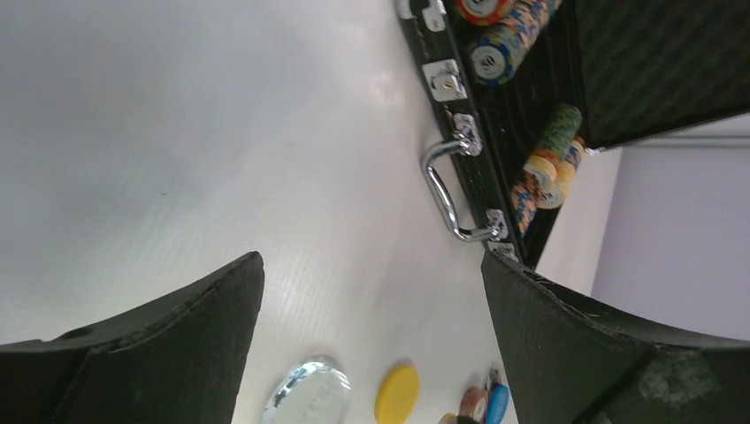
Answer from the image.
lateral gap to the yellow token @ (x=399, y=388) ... 0.019 m right
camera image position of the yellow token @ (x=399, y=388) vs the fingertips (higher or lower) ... lower
